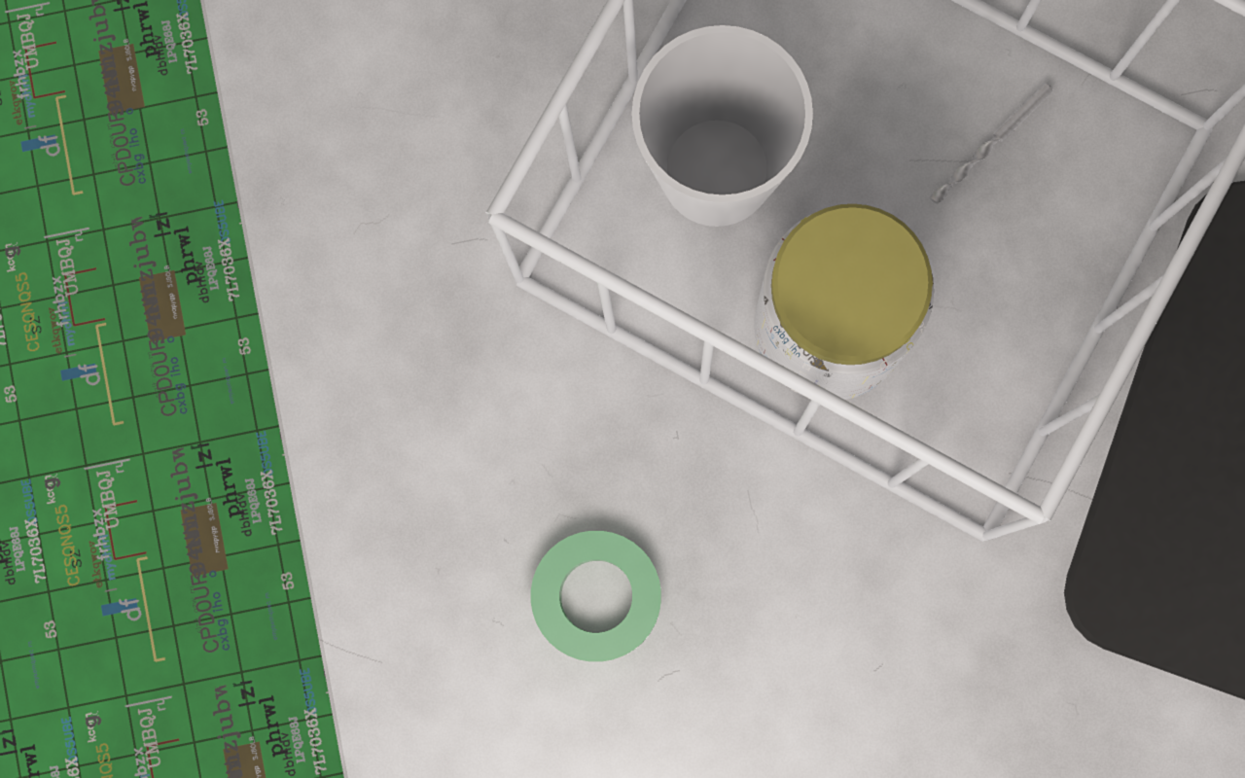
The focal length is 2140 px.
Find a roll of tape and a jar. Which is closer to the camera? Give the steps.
Roll of tape: at (556, 577), depth ≈ 93.2 cm
Jar: at (844, 298), depth ≈ 83.8 cm
Comparison: 83.8 < 93.2
Closer: jar
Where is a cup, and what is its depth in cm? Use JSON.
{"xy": [721, 121], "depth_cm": 97.0}
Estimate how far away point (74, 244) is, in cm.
191.8
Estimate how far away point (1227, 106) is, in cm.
92.1
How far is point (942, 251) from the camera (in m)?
0.964
